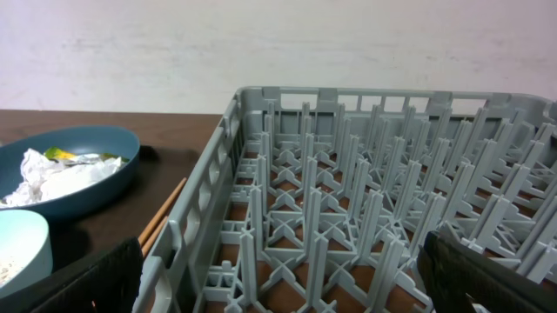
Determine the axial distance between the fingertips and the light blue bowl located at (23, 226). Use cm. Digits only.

14.9

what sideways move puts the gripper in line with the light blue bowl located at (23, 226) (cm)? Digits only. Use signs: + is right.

-25.1

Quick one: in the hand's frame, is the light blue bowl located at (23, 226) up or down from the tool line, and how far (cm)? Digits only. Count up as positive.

-10.9

